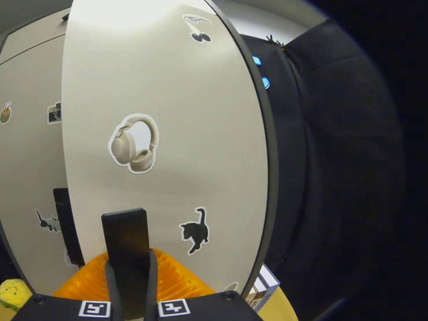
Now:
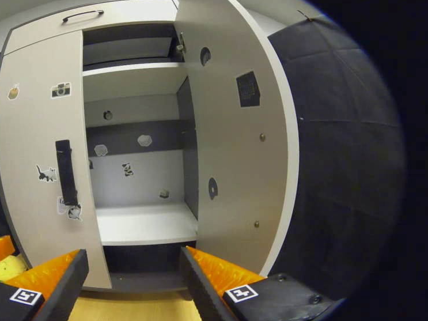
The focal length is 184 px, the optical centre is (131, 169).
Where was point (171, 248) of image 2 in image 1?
hidden
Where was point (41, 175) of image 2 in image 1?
[43, 223]
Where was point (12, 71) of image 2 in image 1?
[4, 86]
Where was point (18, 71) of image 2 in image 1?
[10, 86]
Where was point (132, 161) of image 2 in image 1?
hidden
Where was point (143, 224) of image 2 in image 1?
hidden
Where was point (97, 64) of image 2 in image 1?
hidden
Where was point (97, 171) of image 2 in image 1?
hidden
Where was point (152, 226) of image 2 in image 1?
hidden
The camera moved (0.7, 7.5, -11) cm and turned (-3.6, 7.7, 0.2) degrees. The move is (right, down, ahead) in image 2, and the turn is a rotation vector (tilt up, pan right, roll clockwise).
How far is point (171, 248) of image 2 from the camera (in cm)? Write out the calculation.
In image 1: hidden, so can't triangulate
Estimated depth ~ 59.8 cm
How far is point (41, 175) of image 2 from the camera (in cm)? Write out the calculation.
In image 1: (43, 223)
Lens distortion: too large to triangulate
Estimated depth ~ 38.0 cm
